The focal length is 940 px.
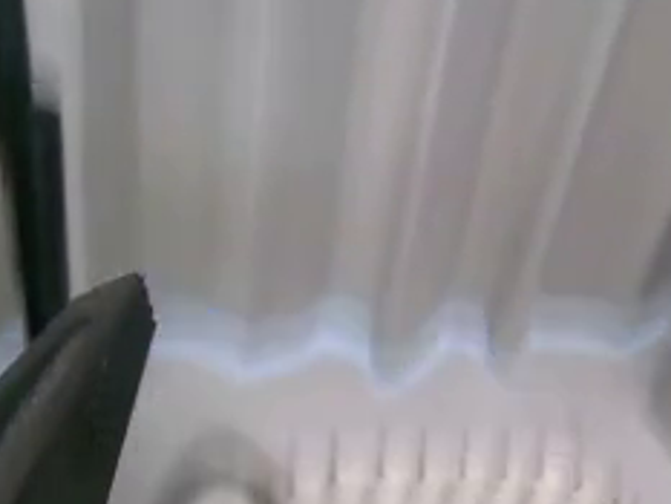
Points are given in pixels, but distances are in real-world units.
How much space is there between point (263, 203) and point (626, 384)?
0.688 m

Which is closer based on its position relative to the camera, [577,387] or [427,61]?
[427,61]

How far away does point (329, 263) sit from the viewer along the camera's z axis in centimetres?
131.4

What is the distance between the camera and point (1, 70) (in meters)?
0.457

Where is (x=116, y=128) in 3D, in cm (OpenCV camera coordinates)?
(-24.8, -14.2, 111.3)

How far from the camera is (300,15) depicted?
1083 millimetres

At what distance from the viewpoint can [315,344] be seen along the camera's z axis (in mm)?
1406

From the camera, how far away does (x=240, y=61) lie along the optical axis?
110.6cm

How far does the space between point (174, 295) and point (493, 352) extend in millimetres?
517

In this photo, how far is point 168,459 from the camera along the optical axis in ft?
4.001

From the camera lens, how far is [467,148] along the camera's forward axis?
1.218 metres

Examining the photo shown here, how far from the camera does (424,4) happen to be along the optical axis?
1093mm

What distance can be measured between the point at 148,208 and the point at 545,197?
536mm

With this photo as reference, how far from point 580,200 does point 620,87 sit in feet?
0.586

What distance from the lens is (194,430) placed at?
126.8 centimetres

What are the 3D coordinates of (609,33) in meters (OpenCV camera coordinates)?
(0.342, -0.273, 1.147)

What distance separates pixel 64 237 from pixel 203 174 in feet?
2.284

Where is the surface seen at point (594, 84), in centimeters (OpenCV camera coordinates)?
(33.7, -21.7, 119.2)

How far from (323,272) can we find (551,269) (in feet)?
1.150

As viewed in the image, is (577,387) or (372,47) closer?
(372,47)
